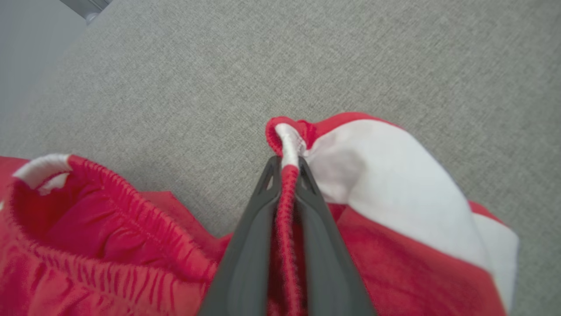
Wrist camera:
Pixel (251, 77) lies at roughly 133 mm from the camera.
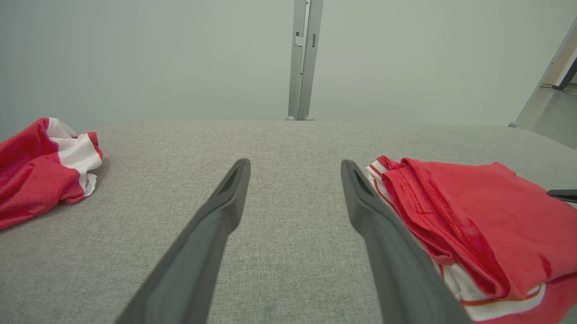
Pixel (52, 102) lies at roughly 635 mm from the camera.
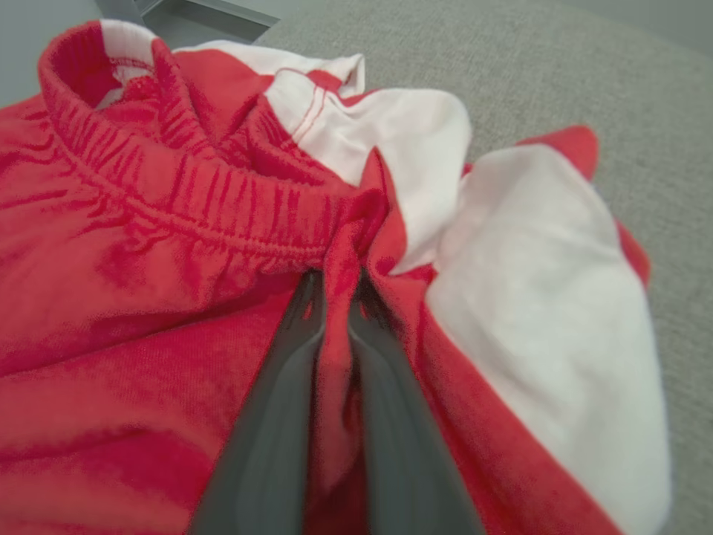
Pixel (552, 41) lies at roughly 175 mm from the camera.
